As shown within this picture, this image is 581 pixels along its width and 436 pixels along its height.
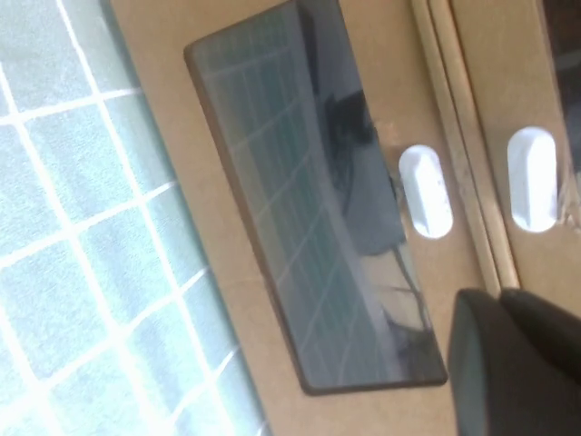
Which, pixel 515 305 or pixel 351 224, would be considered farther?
pixel 351 224

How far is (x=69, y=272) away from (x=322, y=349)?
0.125 meters

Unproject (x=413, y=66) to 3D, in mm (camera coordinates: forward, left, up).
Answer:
(212, -50, 61)

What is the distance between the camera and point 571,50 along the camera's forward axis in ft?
0.624

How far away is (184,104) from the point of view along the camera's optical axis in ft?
0.836

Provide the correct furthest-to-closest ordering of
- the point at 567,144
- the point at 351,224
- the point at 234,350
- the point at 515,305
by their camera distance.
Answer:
the point at 234,350, the point at 351,224, the point at 567,144, the point at 515,305

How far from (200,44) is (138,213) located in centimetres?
8.0

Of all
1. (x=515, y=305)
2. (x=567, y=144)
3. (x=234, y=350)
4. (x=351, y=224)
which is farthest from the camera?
(x=234, y=350)

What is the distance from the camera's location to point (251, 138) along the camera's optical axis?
248 millimetres

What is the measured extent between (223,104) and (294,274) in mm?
87

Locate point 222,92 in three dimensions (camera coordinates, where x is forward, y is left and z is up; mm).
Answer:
(246, 27, 59)

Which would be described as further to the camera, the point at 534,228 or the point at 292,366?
the point at 292,366

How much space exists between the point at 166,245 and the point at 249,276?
4.3 cm

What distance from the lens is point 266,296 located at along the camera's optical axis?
27.3 cm

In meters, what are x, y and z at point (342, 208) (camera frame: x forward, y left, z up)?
(0.243, -0.026, 0.007)

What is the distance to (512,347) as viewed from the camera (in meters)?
0.084

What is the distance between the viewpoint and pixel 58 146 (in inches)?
8.70

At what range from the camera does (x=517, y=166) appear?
0.199 m

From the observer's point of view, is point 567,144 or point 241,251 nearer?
point 567,144

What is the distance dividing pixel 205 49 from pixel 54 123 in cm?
7.1

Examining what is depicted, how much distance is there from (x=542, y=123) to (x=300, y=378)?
165 mm

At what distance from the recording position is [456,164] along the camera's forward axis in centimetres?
21.9

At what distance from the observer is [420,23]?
206mm
